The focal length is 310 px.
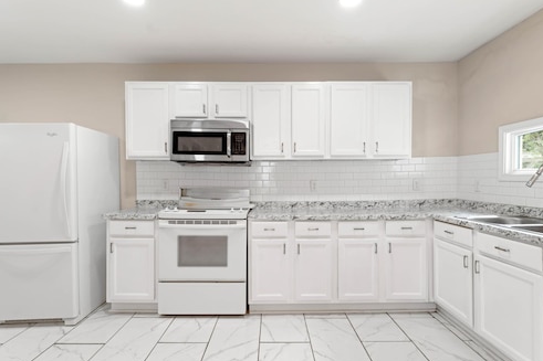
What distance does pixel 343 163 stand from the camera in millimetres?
3431

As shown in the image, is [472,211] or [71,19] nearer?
[71,19]

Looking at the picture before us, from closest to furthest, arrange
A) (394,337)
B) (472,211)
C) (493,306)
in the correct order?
(493,306) → (394,337) → (472,211)

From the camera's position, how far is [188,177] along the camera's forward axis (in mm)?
3430

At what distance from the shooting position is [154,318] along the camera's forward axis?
110 inches

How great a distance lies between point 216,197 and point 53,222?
57.8 inches

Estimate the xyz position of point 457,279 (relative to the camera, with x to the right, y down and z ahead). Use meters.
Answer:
(1.48, 0.79, 2.43)

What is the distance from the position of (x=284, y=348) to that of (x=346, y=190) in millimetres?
1797

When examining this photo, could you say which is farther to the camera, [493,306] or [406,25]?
[406,25]

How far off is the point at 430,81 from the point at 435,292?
89.6 inches

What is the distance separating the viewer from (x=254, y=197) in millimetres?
3429

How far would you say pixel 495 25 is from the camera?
262 centimetres

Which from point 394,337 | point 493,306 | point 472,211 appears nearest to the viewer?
point 493,306

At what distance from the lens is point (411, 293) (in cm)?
282

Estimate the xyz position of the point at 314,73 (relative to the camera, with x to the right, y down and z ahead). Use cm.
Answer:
(49, -121, 344)

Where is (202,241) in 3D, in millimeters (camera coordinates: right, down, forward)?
(-627, 555, 2811)

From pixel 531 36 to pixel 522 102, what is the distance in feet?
1.69

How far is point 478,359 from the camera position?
2110 mm

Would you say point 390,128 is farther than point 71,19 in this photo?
Yes

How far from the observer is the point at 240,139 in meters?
2.98

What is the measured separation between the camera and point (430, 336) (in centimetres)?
243

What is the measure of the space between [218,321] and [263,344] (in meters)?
0.56

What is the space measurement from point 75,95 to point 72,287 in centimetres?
211
